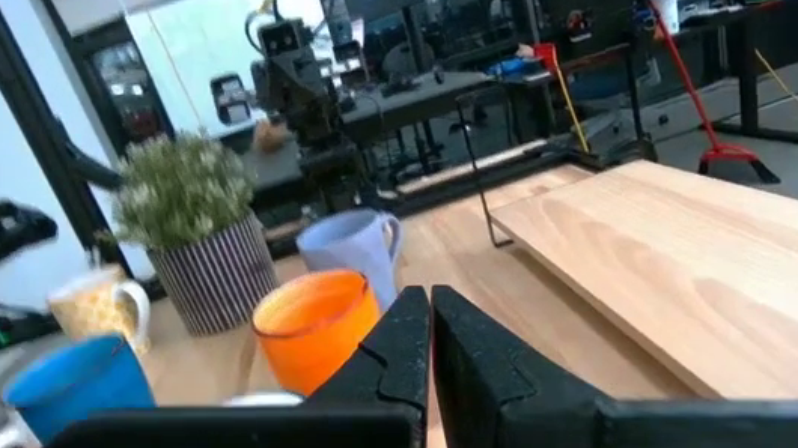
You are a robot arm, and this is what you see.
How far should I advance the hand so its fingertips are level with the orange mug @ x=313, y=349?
approx. 16.8 centimeters

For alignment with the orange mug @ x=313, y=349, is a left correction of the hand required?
yep

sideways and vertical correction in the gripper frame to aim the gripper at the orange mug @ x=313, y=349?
left: 5.7 centimeters; down: 13.0 centimeters

